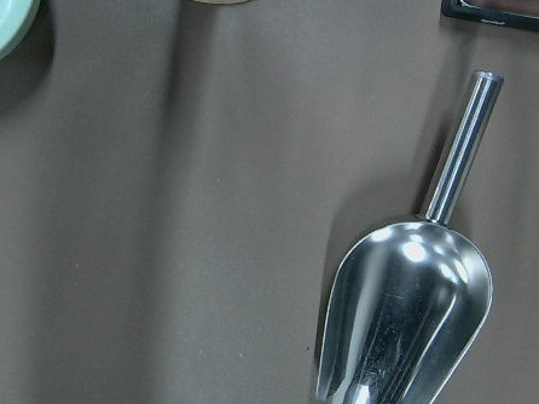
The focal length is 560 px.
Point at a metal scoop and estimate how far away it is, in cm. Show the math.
Position in the image: (410, 301)
Endpoints: (388, 224), (491, 290)
Size in the image = sqrt((491 - 388)**2 + (290 - 224)**2) = 122 px
Physical size ~ 7.5 cm
Distance = focal length * physical size / size in the image = 560 * 7.5 / 122 = 34.4 cm
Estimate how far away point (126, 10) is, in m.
0.376
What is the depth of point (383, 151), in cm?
38.3
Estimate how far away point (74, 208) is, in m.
0.377
